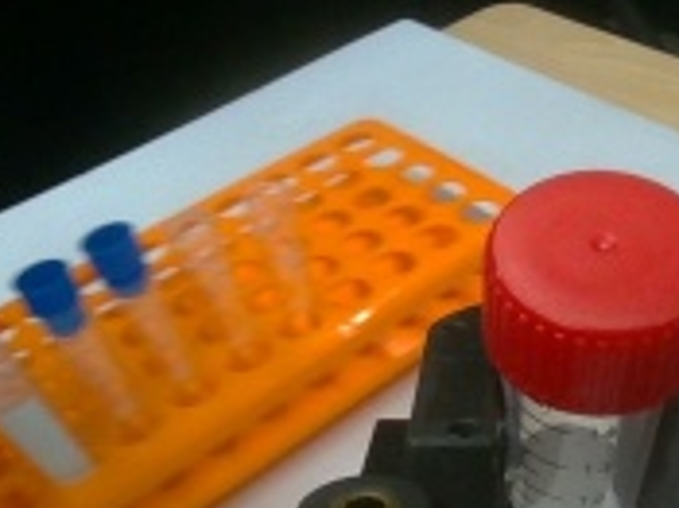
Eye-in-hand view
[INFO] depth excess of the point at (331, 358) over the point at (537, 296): 24.4 centimeters
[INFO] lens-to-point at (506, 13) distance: 64.5 centimeters
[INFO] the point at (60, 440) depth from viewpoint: 26.8 centimeters
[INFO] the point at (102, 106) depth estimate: 110.8 centimeters
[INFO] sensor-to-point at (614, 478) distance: 8.2 centimeters
